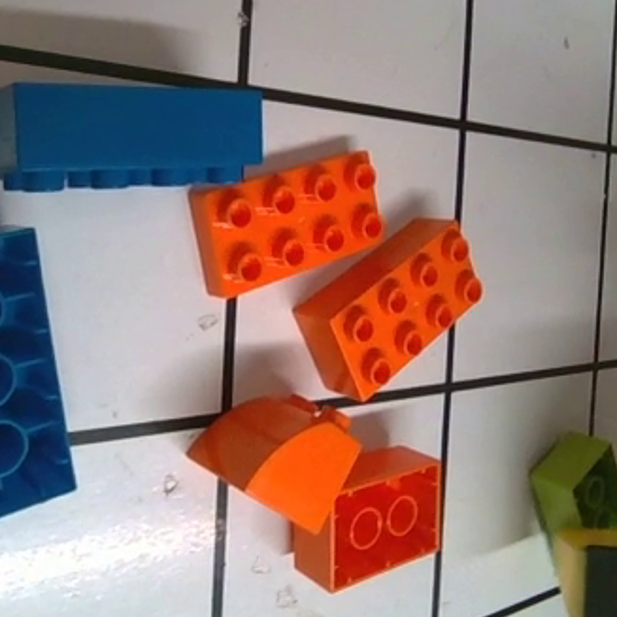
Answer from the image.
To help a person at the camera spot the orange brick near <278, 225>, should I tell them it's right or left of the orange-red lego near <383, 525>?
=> Left.
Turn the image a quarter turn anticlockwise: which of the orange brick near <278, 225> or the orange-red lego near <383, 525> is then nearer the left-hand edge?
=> The orange brick.
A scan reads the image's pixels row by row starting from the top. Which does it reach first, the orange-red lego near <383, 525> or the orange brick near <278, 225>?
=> The orange brick.
